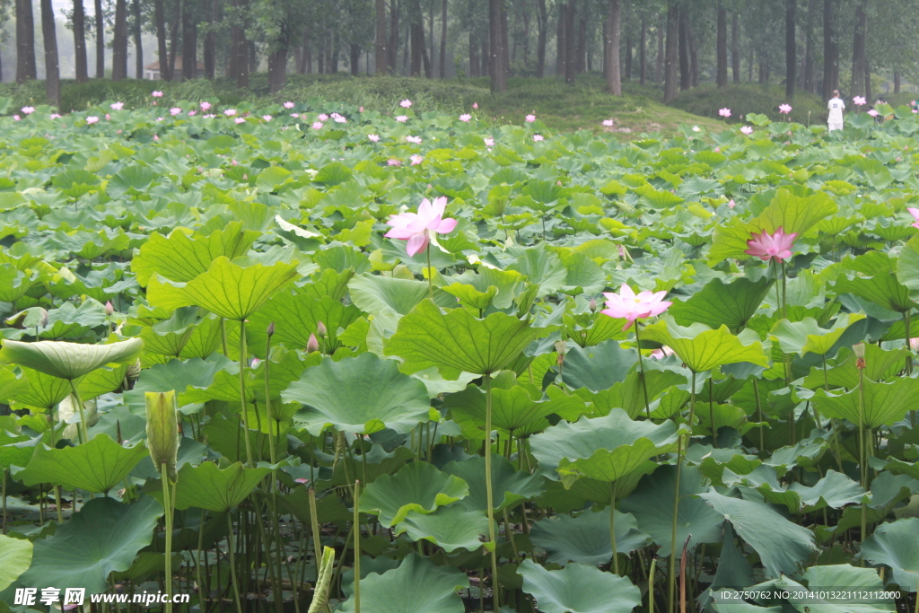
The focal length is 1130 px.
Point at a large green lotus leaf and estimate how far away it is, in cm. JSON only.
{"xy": [459, 340], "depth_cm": 298.6}
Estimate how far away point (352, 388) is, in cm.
320.3
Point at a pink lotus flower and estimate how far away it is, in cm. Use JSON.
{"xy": [634, 304], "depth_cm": 321.1}
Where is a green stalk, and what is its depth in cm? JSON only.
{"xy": [242, 389], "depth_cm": 317.7}
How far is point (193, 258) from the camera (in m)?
3.63
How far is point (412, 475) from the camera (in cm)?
317.4
